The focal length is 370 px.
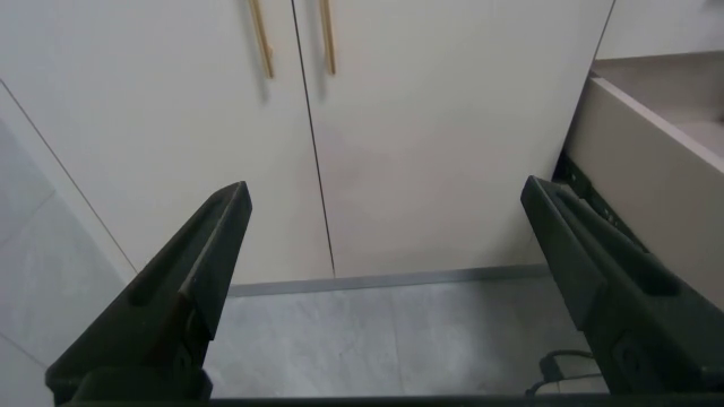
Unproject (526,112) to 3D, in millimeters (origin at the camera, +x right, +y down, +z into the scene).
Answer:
(248, -141, 547)

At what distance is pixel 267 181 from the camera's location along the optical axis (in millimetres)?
594

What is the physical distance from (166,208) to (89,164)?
125 mm

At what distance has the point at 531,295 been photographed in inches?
32.80

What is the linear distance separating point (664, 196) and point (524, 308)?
448 mm

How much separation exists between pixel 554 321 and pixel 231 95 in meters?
0.770

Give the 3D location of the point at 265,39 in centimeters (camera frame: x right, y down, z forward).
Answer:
(-11.5, -20.4, 44.5)

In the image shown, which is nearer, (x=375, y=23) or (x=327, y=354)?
(x=375, y=23)

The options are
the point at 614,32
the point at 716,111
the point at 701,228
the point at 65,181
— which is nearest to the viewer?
the point at 701,228

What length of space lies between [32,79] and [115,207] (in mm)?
217

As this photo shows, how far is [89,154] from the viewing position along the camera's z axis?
0.540 m

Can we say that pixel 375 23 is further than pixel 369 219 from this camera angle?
No

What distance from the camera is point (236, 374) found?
731 mm

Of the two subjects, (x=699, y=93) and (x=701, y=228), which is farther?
(x=699, y=93)

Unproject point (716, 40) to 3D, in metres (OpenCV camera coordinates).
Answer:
(0.481, -0.225, 0.493)

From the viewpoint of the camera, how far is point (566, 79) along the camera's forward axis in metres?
0.516

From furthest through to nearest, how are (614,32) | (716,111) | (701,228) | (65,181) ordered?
1. (716,111)
2. (65,181)
3. (614,32)
4. (701,228)

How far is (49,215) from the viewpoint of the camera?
1.828 ft

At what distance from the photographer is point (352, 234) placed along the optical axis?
68.8 centimetres

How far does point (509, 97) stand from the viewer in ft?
1.733

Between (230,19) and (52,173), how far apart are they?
14.91 inches

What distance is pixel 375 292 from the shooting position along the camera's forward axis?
85.5cm

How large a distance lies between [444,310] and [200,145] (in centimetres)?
59.7
